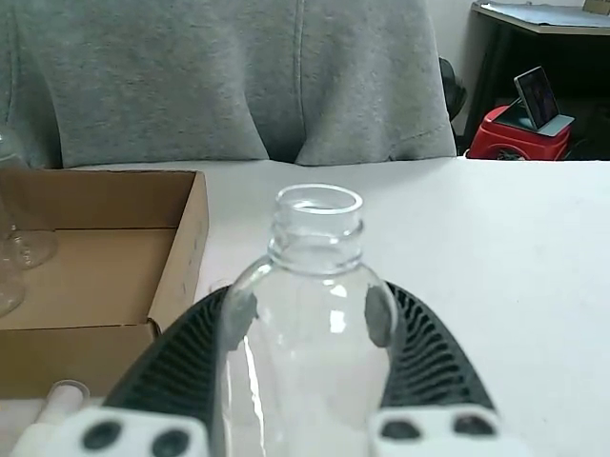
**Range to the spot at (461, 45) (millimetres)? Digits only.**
1882

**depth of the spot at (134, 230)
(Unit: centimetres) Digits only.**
40.2

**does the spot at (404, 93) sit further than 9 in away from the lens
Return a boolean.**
true

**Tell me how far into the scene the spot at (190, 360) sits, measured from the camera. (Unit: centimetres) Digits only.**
9.6

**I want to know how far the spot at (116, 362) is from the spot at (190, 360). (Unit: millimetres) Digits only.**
167

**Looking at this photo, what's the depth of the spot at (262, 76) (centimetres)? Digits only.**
47.8

